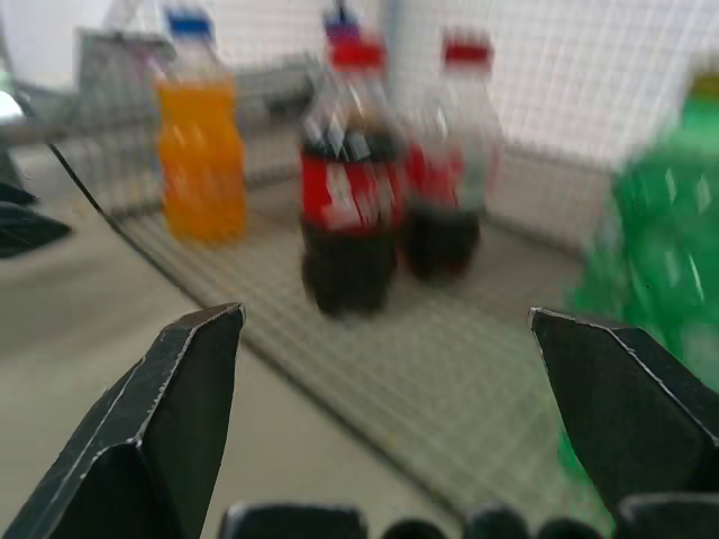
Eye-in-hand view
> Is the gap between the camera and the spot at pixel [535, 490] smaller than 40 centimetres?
Yes.
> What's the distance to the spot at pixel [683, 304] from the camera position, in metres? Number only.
0.134
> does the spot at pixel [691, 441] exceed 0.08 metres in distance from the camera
No.
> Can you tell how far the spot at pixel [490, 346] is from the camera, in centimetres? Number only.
27.5
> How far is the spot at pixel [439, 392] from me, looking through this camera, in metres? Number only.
0.240
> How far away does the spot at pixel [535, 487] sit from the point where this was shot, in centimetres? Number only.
19.6
